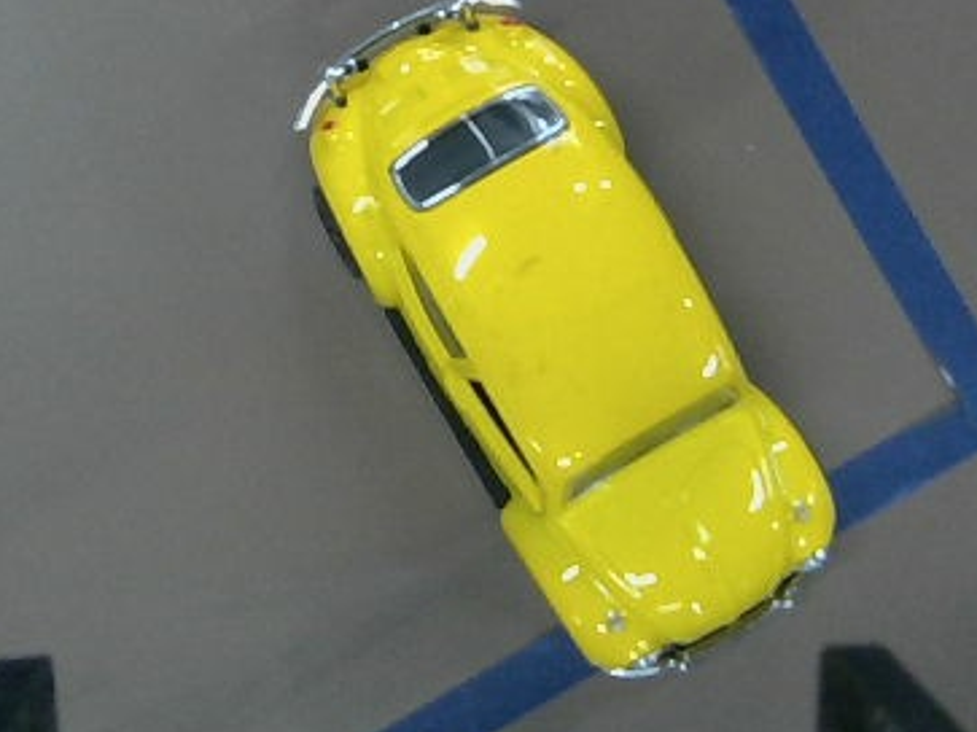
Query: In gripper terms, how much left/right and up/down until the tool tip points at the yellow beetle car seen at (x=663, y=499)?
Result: right: 37 mm, up: 15 mm
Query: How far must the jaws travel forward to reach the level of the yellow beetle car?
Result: about 30 mm
